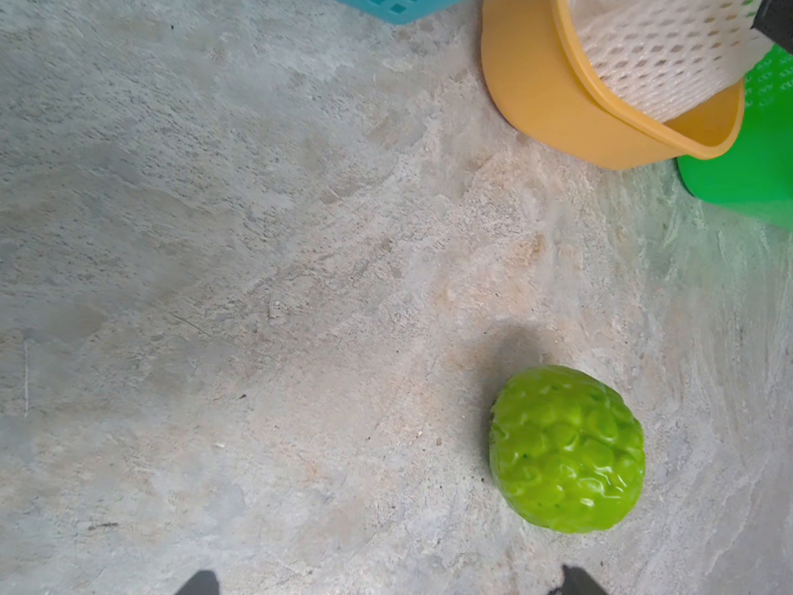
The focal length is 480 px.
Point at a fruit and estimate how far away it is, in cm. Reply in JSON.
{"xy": [566, 429], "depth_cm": 20.9}
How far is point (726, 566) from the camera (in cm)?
36.3
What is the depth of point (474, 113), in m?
0.26
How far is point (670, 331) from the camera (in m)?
0.34
